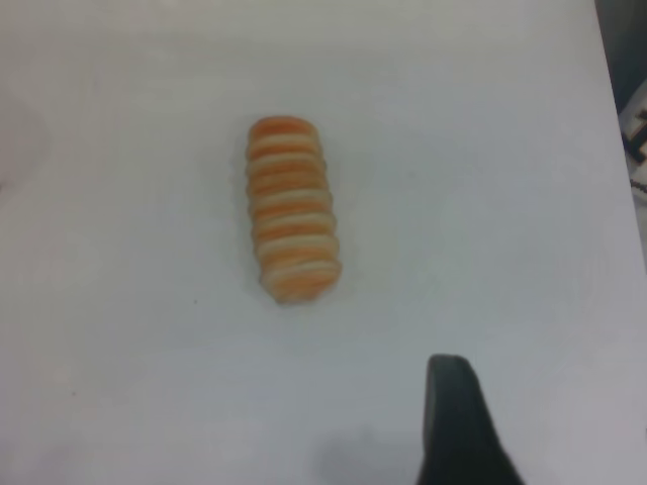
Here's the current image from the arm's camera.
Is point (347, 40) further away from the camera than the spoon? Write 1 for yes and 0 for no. I can't spot any spoon.
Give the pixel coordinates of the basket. I'd need a view that shows the basket, and this one doesn't.
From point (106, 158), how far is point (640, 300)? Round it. As the crow flies, point (106, 158) to point (640, 300) is 43 cm.
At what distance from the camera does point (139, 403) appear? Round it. The distance from the camera to point (139, 403) comes out to 43 cm.
